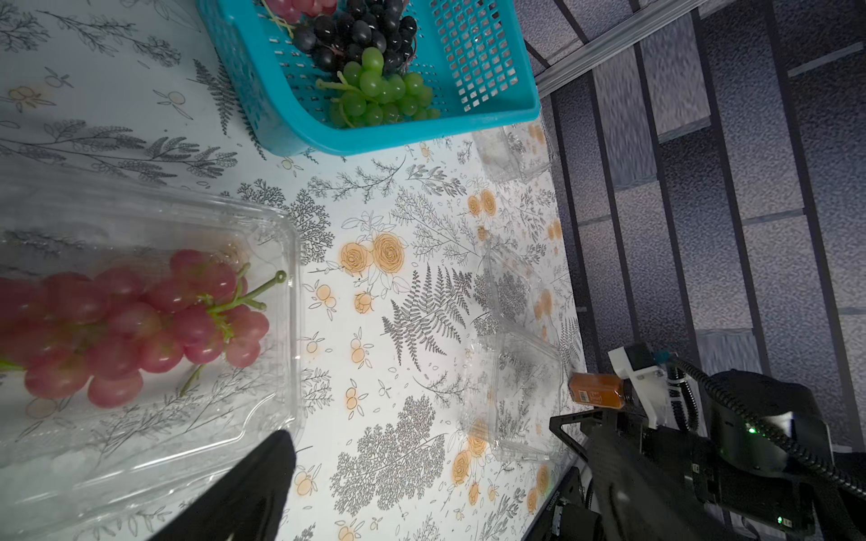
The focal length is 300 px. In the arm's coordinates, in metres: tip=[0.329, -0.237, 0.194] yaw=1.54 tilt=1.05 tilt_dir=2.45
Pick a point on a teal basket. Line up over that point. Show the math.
Teal basket: at (470, 62)
Where the gripper would land: (253, 400)
Offset right in the image ≈ 0.182 m
Offset up in the image ≈ 0.381 m
Image right, in the arm's axes = (cos(yaw), sin(yaw)) = (cos(1.54), sin(1.54)) = (0.031, 1.000)
Image up, in the arm's axes = (-sin(yaw), cos(yaw)) = (-1.000, 0.031)
Move = offset right × image right + offset up × image up = 0.182 × (0.031, 1.000) + 0.381 × (-1.000, 0.031) = (-0.375, 0.194) m
Target = tip + move = (0.329, -0.237) + (-0.375, 0.194) = (-0.046, -0.043) m
Length of the move = √((-0.375)² + 0.194²) = 0.422 m
Lined up to begin with (within 0.02 m)? 0.422 ≥ 0.02, so no
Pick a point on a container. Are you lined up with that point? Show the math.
Container: at (88, 463)
Where the gripper would land: (253, 400)
Offset right in the image ≈ -0.071 m
Offset up in the image ≈ -0.023 m
Image right, in the arm's axes = (cos(yaw), sin(yaw)) = (cos(1.54), sin(1.54)) = (0.031, 1.000)
Image up, in the arm's axes = (-sin(yaw), cos(yaw)) = (-1.000, 0.031)
Move = offset right × image right + offset up × image up = -0.071 × (0.031, 1.000) + (-0.023) × (-1.000, 0.031) = (0.021, -0.072) m
Target = tip + move = (0.329, -0.237) + (0.021, -0.072) = (0.350, -0.309) m
Length of the move = √(0.021² + (-0.072)²) = 0.075 m
Lined up (within 0.02 m)? 0.075 ≥ 0.02, so no
